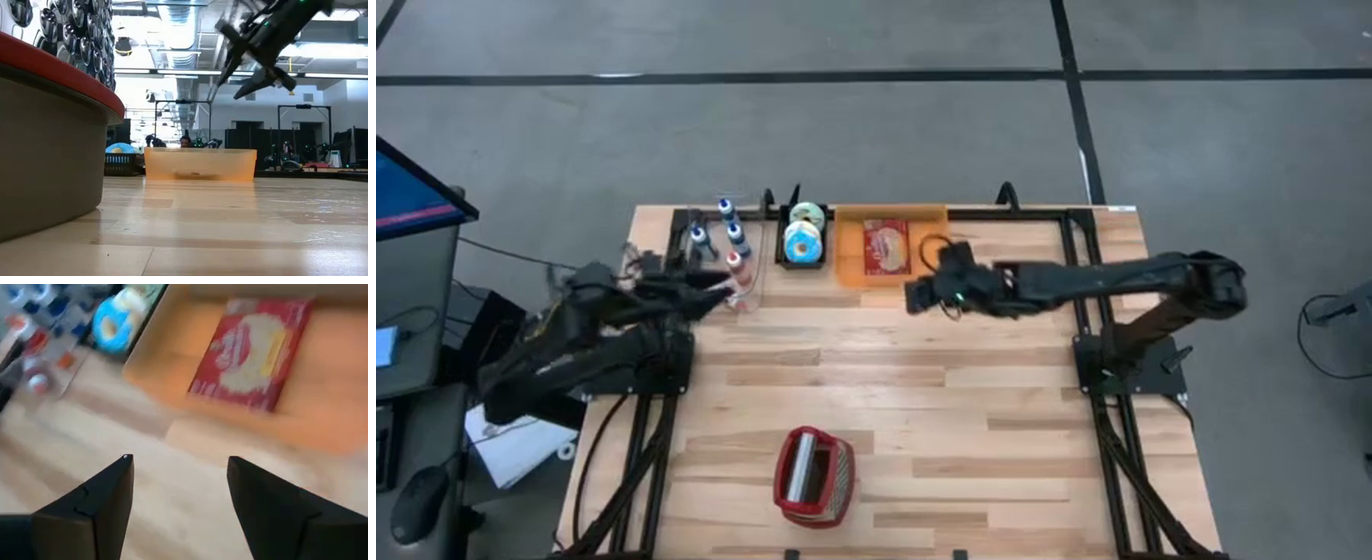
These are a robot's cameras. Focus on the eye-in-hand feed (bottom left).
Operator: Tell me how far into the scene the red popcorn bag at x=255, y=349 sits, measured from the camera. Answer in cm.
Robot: 29.9 cm
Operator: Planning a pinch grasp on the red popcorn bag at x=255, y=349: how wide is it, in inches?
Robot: 4.0 in
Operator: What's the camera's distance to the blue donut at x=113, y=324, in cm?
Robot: 35.1 cm
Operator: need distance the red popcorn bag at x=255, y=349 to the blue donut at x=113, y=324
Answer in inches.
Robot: 7.6 in
